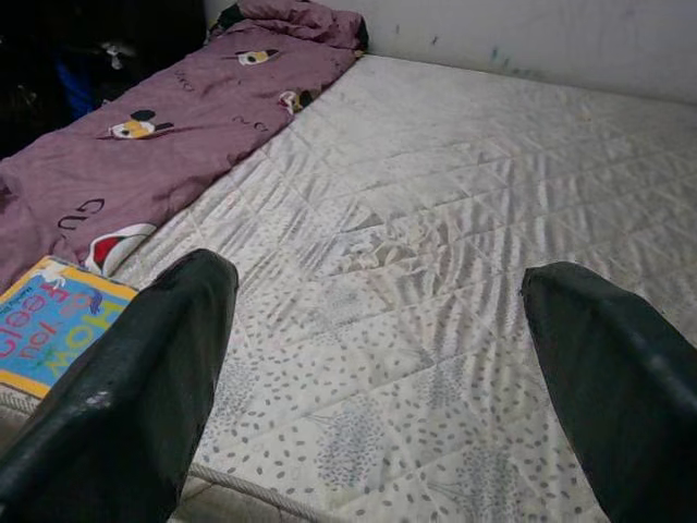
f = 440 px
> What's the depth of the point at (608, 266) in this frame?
69.7 centimetres
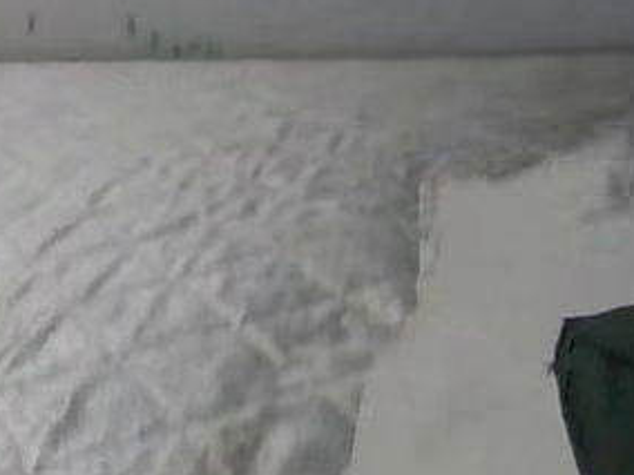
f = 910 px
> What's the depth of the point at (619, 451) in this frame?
9.5 centimetres
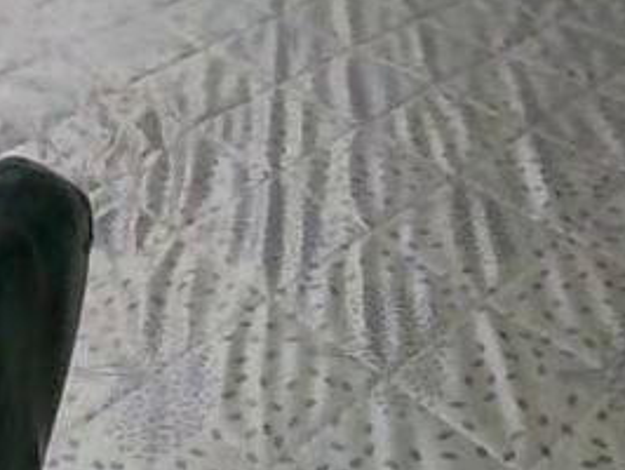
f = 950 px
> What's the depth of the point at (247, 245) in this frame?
67.2 centimetres
